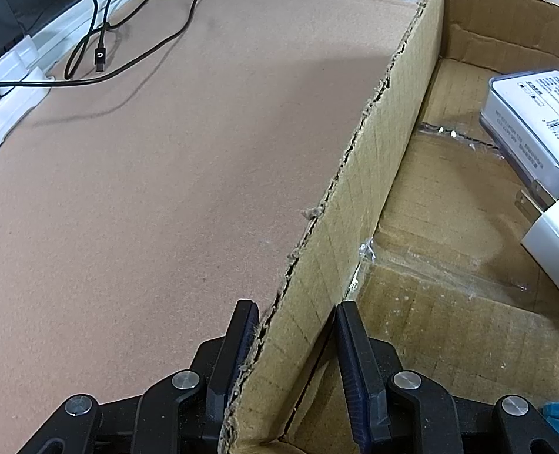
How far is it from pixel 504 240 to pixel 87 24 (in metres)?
0.47

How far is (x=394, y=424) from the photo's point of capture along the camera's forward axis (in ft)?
0.23

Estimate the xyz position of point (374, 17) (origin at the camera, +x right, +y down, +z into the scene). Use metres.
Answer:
(0.078, -0.176, 0.259)

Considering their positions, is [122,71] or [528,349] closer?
[528,349]

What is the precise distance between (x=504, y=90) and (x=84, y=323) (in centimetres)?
23.9

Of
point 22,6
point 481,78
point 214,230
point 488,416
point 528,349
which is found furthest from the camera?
point 22,6

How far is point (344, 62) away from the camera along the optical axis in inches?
8.90

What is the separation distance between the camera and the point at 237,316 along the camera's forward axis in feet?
0.33

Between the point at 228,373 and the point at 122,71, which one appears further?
the point at 122,71

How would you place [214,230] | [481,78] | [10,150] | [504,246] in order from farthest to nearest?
1. [10,150]
2. [481,78]
3. [214,230]
4. [504,246]

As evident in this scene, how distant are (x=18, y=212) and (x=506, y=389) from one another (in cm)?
28.9

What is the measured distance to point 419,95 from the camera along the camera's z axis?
0.17 metres

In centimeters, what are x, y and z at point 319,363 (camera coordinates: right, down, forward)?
(1.4, 5.0, 12.4)

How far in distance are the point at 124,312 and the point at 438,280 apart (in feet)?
0.46

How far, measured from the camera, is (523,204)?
145 millimetres

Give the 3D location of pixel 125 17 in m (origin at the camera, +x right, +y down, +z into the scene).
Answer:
(-0.183, -0.242, 0.342)

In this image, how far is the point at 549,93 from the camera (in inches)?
5.61

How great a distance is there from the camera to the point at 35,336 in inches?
6.00

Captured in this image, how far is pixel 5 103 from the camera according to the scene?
24.7 centimetres

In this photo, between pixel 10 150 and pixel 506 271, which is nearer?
pixel 506 271

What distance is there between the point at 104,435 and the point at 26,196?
0.21 m

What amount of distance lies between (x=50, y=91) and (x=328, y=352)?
0.34 metres

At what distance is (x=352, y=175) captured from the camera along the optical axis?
0.10m
